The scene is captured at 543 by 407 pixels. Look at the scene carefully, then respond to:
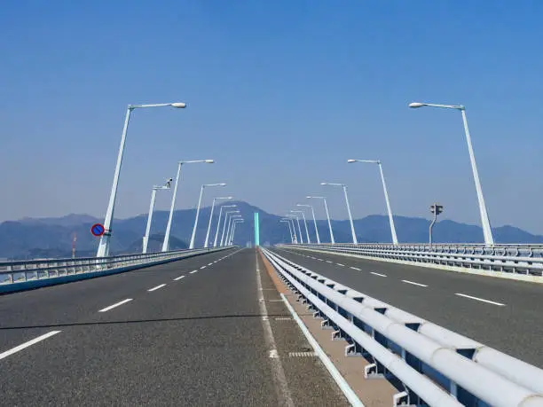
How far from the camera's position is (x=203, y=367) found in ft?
21.6

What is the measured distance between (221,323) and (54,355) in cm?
347

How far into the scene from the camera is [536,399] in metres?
2.42

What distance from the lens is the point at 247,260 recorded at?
48.5 metres

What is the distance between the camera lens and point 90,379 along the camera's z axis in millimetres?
6047

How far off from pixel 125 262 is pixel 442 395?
32.7m

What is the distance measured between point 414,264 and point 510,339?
90.9 ft

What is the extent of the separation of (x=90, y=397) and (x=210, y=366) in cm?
164

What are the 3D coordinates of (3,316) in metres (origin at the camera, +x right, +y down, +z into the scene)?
(-5.38, 2.26, 11.78)

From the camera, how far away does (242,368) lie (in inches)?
257

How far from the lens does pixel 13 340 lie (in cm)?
857

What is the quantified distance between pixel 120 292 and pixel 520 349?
42.3ft

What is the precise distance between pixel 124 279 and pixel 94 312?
1253 cm

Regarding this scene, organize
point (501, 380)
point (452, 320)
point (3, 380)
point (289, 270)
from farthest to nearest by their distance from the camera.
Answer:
point (289, 270)
point (452, 320)
point (3, 380)
point (501, 380)

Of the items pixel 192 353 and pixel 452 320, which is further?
pixel 452 320

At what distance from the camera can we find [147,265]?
38.7m

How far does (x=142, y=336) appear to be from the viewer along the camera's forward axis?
29.0 feet

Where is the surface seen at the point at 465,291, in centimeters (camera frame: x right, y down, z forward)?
(543, 246, 1641)

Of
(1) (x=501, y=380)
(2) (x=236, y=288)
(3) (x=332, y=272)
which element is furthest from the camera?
(3) (x=332, y=272)

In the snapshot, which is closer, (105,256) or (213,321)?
(213,321)

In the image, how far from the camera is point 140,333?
29.9 ft

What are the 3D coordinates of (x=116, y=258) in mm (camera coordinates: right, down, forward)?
(-8304, 2950, 31438)
